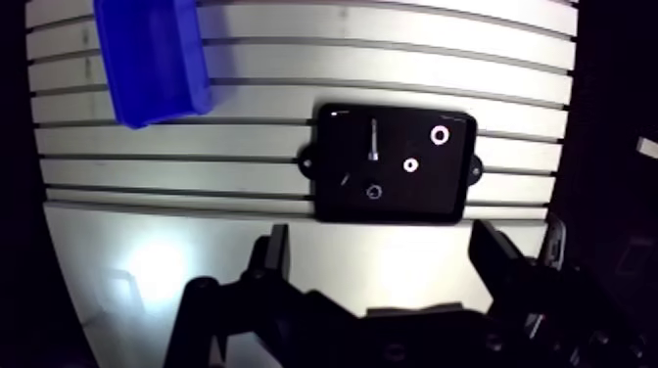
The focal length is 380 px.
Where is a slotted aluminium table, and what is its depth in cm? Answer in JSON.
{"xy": [245, 181], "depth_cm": 48.8}
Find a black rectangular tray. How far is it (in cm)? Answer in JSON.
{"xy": [445, 196], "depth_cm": 48.3}
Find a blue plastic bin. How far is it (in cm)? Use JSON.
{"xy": [152, 59], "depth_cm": 42.8}
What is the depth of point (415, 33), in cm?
41.4
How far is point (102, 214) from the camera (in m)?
0.50
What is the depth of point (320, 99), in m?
0.45
